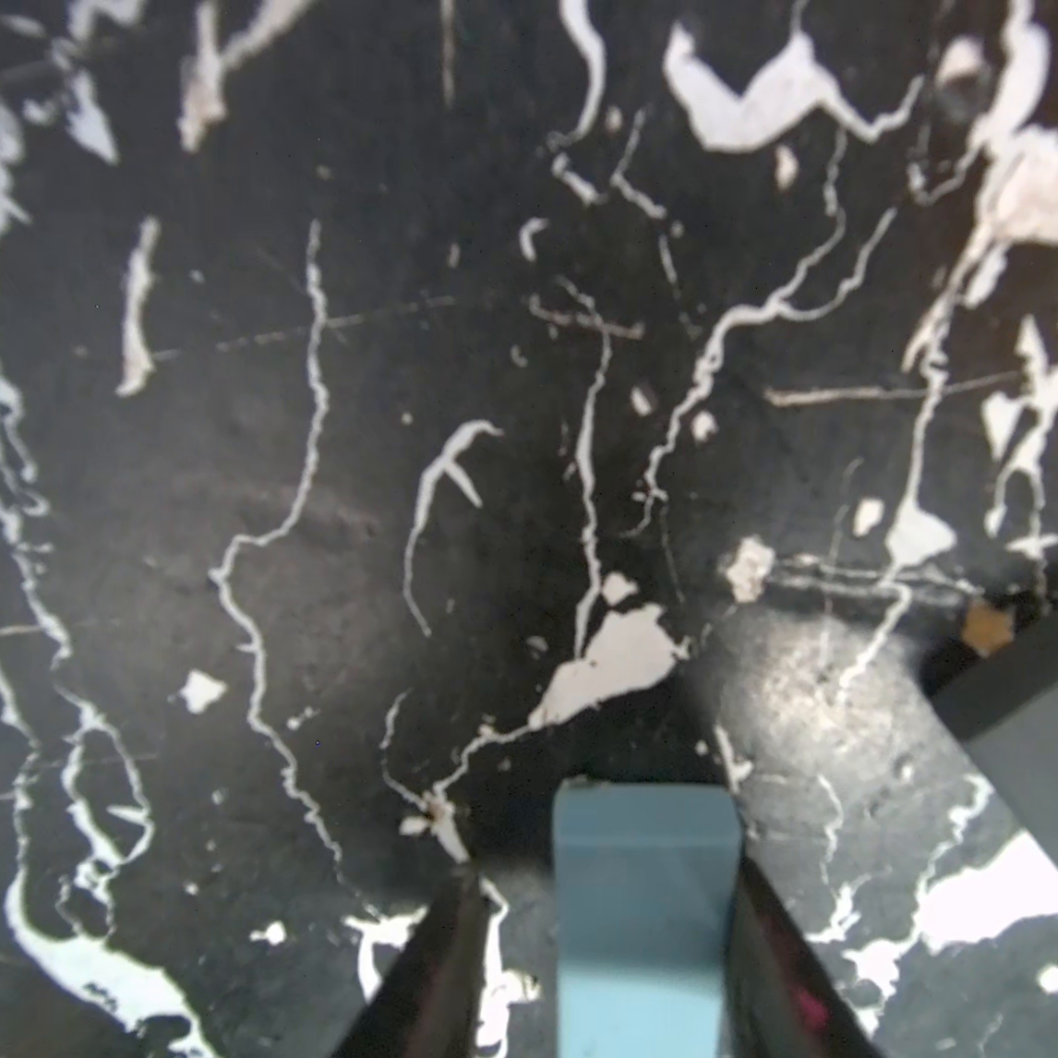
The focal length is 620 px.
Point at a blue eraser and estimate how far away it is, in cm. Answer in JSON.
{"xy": [648, 844], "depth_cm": 7.7}
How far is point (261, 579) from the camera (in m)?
0.077
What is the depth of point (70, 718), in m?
0.083
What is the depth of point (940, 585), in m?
0.078
